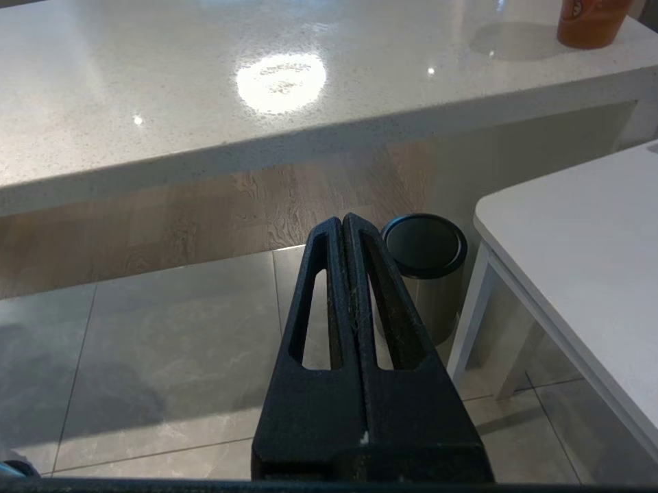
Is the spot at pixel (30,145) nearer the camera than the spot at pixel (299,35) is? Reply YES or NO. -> YES
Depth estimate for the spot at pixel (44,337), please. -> About 129.6 cm
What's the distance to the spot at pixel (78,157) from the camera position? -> About 45.7 cm
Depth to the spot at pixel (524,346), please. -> About 91.5 cm
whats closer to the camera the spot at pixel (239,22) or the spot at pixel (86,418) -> The spot at pixel (239,22)
